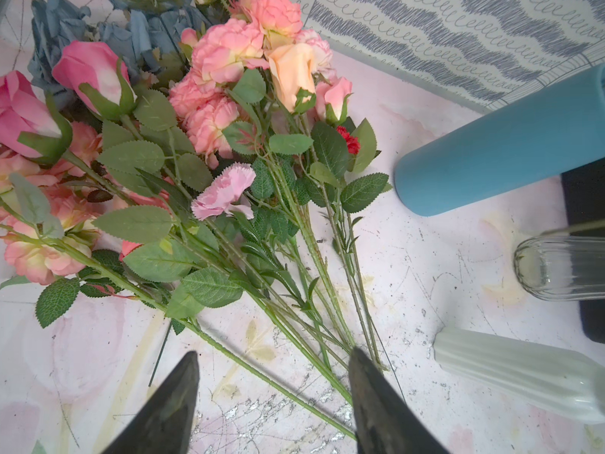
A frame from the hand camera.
For pixel (x=246, y=297) and pixel (x=341, y=238), whose distance to the camera is larger?
Answer: Pixel (x=341, y=238).
For pixel (x=16, y=87) and pixel (x=322, y=437), whose distance to the camera is larger?
Answer: Pixel (x=322, y=437).
For pixel (x=220, y=96) and pixel (x=373, y=86), whose distance to the camera is larger?
Answer: Pixel (x=373, y=86).
From the viewpoint of this shot, is pixel (x=454, y=336) under 30 cm away?
Answer: No.
what is distance between pixel (x=16, y=87) and pixel (x=322, y=437)
Give it in cm.
Answer: Approx. 41.9 cm.
How long would a straight line from pixel (x=454, y=336) to pixel (x=373, y=86) be (cm)?
Answer: Approx. 37.8 cm.
